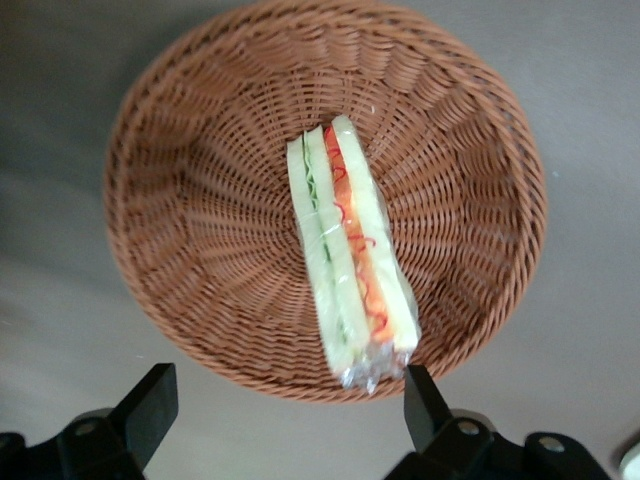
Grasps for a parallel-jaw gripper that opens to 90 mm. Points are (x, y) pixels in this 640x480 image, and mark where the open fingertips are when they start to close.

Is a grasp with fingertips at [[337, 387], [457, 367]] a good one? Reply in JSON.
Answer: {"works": false, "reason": "slips"}

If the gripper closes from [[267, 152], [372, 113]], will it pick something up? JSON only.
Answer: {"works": false, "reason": "slips"}

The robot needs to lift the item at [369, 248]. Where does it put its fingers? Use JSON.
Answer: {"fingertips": [[303, 343], [442, 288]]}

